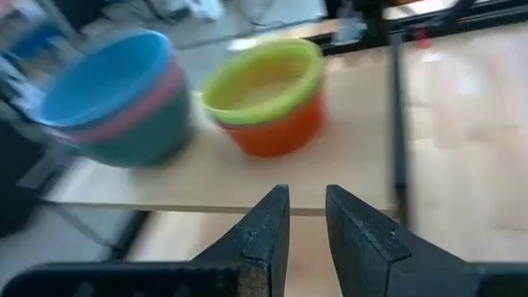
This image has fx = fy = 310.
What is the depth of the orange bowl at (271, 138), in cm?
29.7
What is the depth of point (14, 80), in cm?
301.0
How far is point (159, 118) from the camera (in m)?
0.31
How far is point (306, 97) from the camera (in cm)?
26.6
